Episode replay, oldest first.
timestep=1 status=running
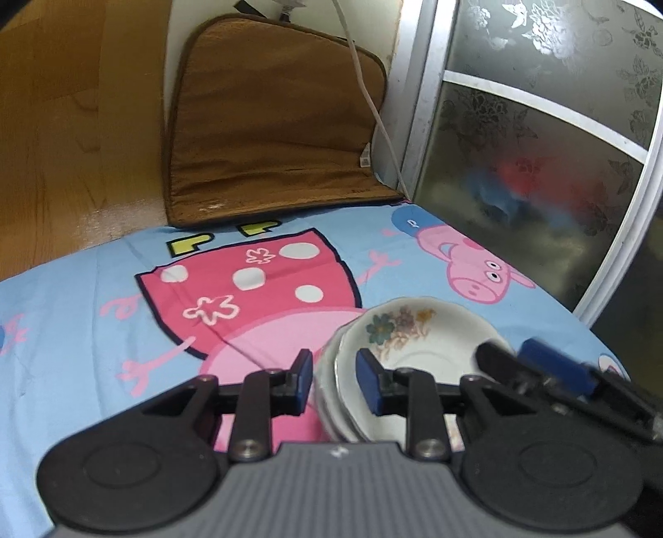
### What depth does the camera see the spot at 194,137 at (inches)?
13.8

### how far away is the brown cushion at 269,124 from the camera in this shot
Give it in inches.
16.1

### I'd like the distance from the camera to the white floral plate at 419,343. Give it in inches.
7.5

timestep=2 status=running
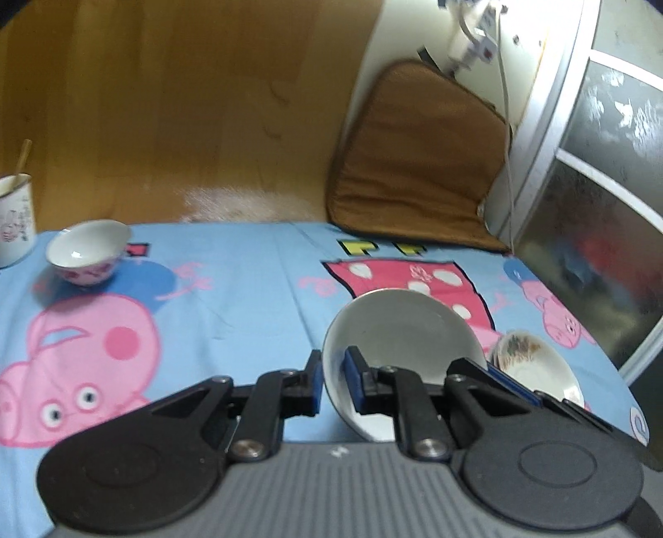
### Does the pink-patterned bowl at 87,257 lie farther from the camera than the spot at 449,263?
no

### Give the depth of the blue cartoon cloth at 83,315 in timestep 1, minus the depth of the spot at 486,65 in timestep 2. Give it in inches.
-8.9

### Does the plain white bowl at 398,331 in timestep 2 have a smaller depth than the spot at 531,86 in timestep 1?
yes

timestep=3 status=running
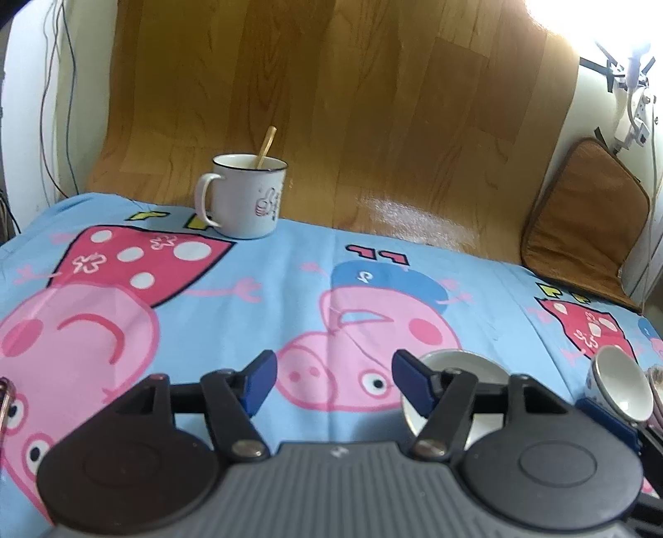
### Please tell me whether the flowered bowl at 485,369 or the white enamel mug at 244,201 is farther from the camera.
white enamel mug

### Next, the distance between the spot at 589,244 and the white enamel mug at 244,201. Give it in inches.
26.2

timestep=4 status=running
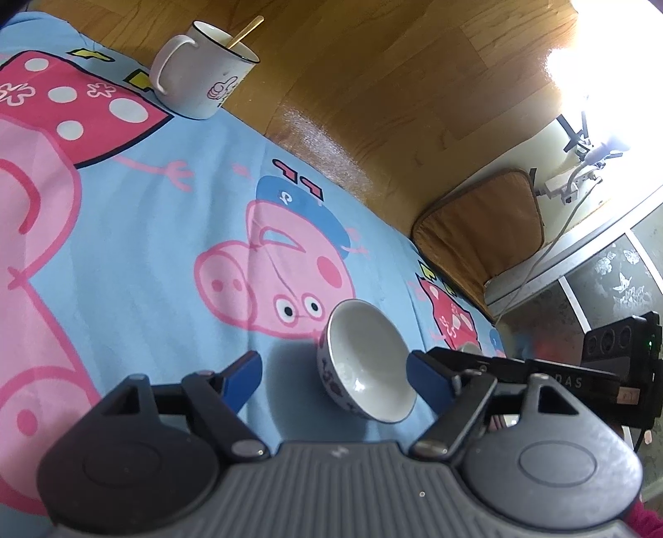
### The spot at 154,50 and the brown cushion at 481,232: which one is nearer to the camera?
spot at 154,50

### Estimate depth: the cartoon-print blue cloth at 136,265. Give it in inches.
5.8

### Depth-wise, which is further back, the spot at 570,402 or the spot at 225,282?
spot at 225,282

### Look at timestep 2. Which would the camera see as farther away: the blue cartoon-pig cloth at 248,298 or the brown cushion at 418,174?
brown cushion

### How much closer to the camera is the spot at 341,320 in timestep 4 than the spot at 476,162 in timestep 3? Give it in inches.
9.2

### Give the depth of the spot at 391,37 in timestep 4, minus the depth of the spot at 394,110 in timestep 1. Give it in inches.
-8.4

